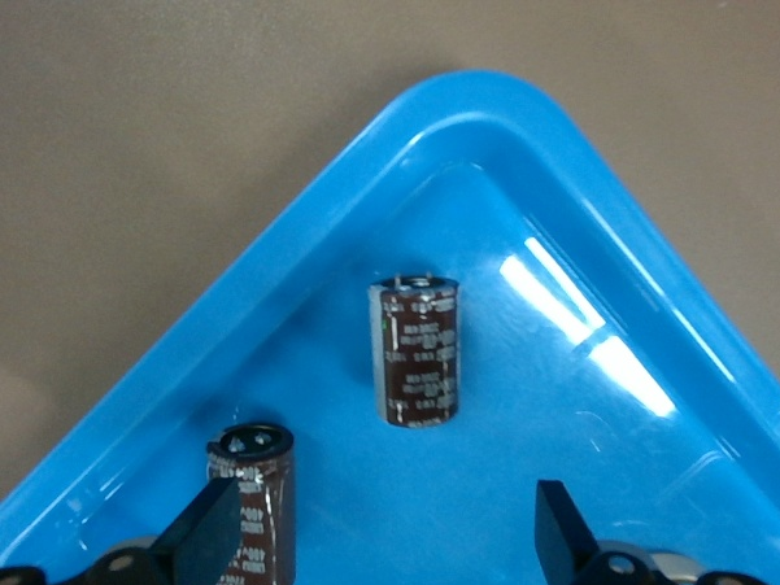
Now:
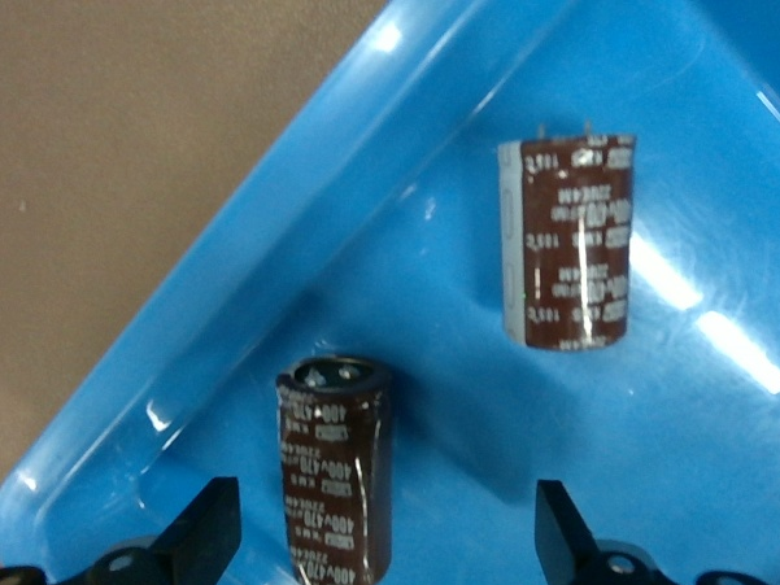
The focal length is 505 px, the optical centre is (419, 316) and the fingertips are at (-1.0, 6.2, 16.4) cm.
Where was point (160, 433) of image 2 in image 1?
[103, 490]
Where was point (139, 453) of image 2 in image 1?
[84, 507]
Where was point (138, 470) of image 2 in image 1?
[80, 520]
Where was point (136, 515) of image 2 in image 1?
[79, 555]
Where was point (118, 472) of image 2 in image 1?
[66, 523]
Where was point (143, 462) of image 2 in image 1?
[85, 513]
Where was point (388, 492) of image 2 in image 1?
[293, 527]
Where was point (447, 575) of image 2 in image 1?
out of view
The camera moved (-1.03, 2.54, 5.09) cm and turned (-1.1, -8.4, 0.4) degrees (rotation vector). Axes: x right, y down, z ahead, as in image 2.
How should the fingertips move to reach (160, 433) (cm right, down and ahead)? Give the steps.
In image 1: (103, 490)
Lens distortion: small
Corrected for the turn = (103, 490) rotated by (1.1, 8.4, -0.4) degrees = (201, 469)
Disparity in x = 201 - 160 = 41 px
Pixels from centre = 201 - 419 = -218 px
Depth = (focal length * move right - pixels from centre * move ahead) / disparity = (505 * (-1.03) - (-218) * 5.09) / 41 = (-520.15 - (-1109.62)) / 41 = 589.47 / 41 = 14.4 cm
Right of the camera = (x - centre x) * depth / focal length = (160 - 419) * 14.4 / 505 = -7.4 cm
Down from the camera = (y - centre y) * depth / focal length = (433 - 316) * 14.4 / 505 = 3.3 cm
Offset = (right, down, depth) - fingertips = (-7.4, 3.3, 14.4) - (-1.0, 6.2, 16.4) = (-6.4, -2.9, -2.0) cm
Between the fingers? no
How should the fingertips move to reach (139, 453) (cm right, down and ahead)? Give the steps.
In image 1: (84, 507)
Lens distortion: small
Corrected for the turn = (84, 507) rotated by (1.1, 8.4, -0.4) degrees = (185, 483)
Disparity in x = 185 - 139 = 46 px
Pixels from centre = 185 - 419 = -234 px
Depth = (focal length * move right - pixels from centre * move ahead) / disparity = (505 * (-1.03) - (-234) * 5.09) / 46 = (-520.15 - (-1191.06)) / 46 = 670.91 / 46 = 14.6 cm
Right of the camera = (x - centre x) * depth / focal length = (139 - 419) * 14.6 / 505 = -8.1 cm
Down from the camera = (y - centre y) * depth / focal length = (453 - 316) * 14.6 / 505 = 4.0 cm
Offset = (right, down, depth) - fingertips = (-8.1, 4.0, 14.6) - (-1.0, 6.2, 16.4) = (-7.1, -2.2, -1.8) cm
Between the fingers? no
